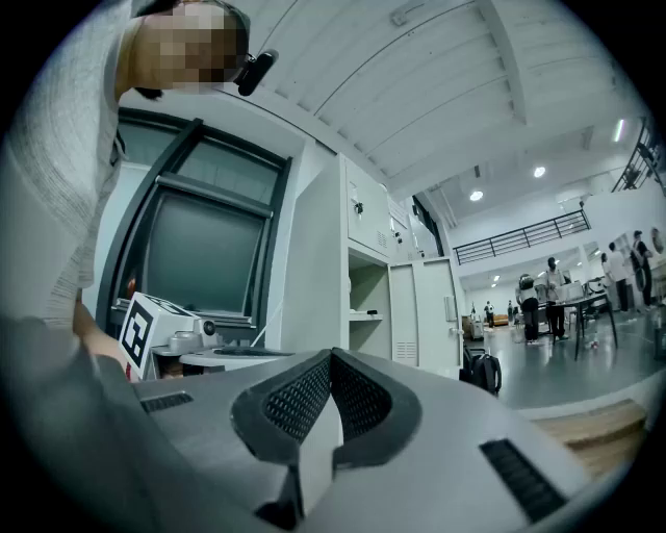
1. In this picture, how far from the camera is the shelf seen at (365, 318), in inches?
Approx. 22.1 inches.
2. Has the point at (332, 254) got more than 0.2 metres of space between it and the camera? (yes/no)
Yes.
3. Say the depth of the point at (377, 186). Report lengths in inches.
Approx. 30.8 inches.
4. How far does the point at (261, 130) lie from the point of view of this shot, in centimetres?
Approx. 105.7 centimetres.
